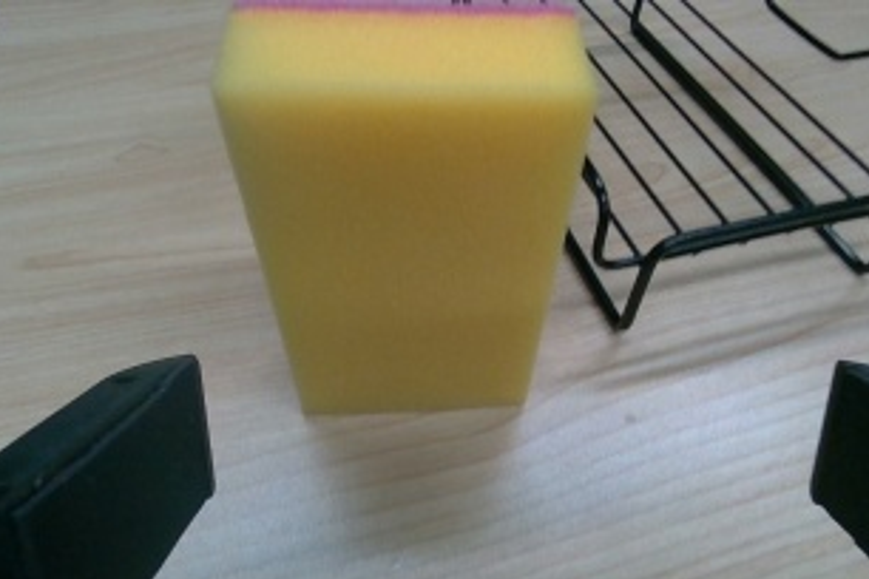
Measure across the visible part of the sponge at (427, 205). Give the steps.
Actual size ≈ 6.7 cm
Endpoints: (245, 205), (569, 205)
Apparent size = 569 - 245 = 324 px
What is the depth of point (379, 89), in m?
0.109
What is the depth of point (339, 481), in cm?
17.9
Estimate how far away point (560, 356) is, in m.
0.209
